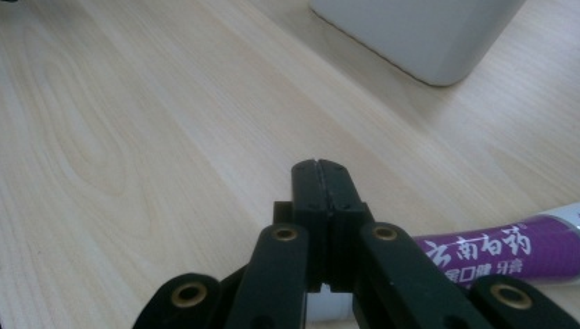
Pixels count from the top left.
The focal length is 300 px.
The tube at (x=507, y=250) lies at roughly 12.6 centimeters from the camera.
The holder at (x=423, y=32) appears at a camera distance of 19.5 centimeters.
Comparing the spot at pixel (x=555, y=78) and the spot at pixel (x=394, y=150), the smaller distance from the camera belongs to the spot at pixel (x=394, y=150).
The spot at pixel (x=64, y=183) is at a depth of 16.1 centimeters.
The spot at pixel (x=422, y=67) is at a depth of 21.1 centimeters.
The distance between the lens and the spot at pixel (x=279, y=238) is 7.0 centimeters.
